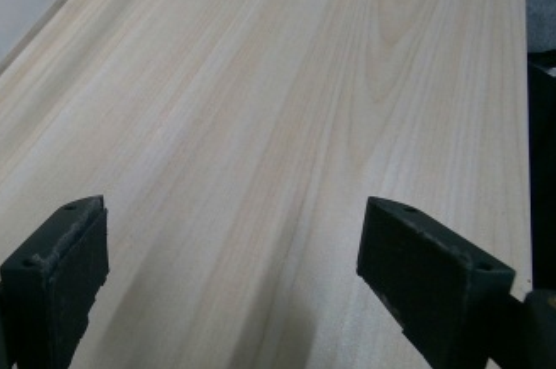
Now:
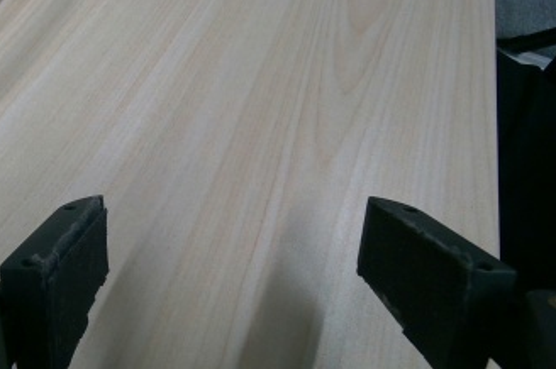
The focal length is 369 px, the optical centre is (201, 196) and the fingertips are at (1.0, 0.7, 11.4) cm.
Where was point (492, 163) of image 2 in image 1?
[524, 171]
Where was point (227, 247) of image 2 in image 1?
[264, 243]
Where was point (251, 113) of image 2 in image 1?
[286, 119]
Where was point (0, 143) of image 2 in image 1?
[56, 141]
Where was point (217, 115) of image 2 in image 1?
[255, 120]
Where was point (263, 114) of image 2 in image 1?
[298, 120]
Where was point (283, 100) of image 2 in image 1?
[317, 107]
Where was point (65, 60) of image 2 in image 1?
[113, 67]
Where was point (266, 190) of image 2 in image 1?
[302, 191]
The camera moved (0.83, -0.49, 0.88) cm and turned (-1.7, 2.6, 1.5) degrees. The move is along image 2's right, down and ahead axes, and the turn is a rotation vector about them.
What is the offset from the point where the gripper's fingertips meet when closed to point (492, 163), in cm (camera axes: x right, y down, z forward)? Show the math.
Same point in image 1: (524, 171)
Lens distortion: small
With the camera's turn undone = (524, 171) rotated by (1.7, -2.6, -1.5) degrees = (495, 153)
Shift in y = 153 - 163 = -10 px
Pixels from centre = 153 - 196 = -43 px
Depth = (focal length × move down - pixels from centre × move ahead) / shift = (369 × (-0.49) - (-43) × 0.88) / (-10) = (-180.81 - (-37.84)) / (-10) = -142.97 / (-10) = 14.3 cm
Right of the camera = (x - centre x) × depth / focal length = (492 - 201) × 14.3 / 369 = 11.3 cm
Down from the camera = (y - centre y) × depth / focal length = (163 - 196) × 14.3 / 369 = -1.3 cm
Offset = (right, down, depth) - fingertips = (11.3, -1.3, 14.3) - (1.0, 0.7, 11.4) = (10.3, -2.0, 2.9) cm
Between the fingers? no
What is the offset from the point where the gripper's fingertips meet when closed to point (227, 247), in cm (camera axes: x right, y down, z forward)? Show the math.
Same point in image 1: (264, 243)
Lens distortion: small
With the camera's turn undone = (264, 243) rotated by (1.7, -2.6, -1.5) degrees = (248, 230)
Shift in x = 248 - 227 = 21 px
Pixels from centre = 248 - 201 = 47 px
Depth = (focal length × move right - pixels from centre × move ahead) / shift = (369 × 0.83 - 47 × 0.88) / 21 = (306.27 - 41.36) / 21 = 264.91 / 21 = 12.6 cm
Right of the camera = (x - centre x) × depth / focal length = (227 - 201) × 12.6 / 369 = 0.9 cm
Down from the camera = (y - centre y) × depth / focal length = (247 - 196) × 12.6 / 369 = 1.7 cm
Offset = (right, down, depth) - fingertips = (0.9, 1.7, 12.6) - (1.0, 0.7, 11.4) = (-0.1, 1.0, 1.2) cm
Between the fingers? maybe
